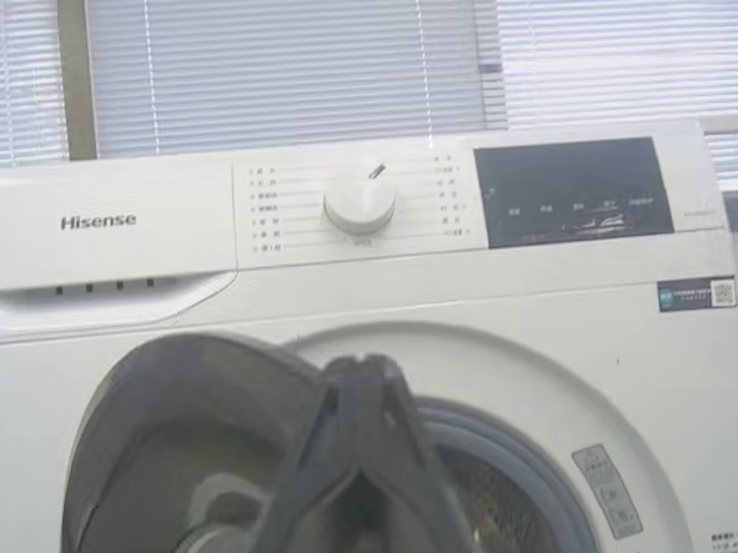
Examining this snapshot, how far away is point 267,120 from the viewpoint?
1295mm

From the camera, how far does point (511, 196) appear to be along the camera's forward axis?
477 mm

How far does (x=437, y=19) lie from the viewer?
130.7cm

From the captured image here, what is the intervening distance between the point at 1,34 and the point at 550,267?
4.225 ft

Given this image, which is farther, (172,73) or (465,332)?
(172,73)

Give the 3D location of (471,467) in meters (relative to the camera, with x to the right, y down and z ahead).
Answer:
(0.080, 0.150, 0.487)

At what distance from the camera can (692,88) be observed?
52.69 inches

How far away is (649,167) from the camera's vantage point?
486mm

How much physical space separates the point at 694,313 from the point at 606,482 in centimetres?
14.9

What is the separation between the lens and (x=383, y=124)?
129.4 cm

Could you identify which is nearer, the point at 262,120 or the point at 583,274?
the point at 583,274

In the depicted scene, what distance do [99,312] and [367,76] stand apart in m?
0.979

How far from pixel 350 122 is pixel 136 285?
3.005 ft

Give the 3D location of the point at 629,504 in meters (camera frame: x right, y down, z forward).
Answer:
(0.205, 0.181, 0.487)

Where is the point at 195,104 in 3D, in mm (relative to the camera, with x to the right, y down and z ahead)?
(-362, -359, 1285)

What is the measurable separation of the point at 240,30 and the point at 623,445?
44.58 inches

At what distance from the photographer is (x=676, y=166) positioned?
0.486m

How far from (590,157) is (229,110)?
3.159 ft

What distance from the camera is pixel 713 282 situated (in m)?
0.476

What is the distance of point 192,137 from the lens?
127.5 cm

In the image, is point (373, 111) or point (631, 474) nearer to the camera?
point (631, 474)
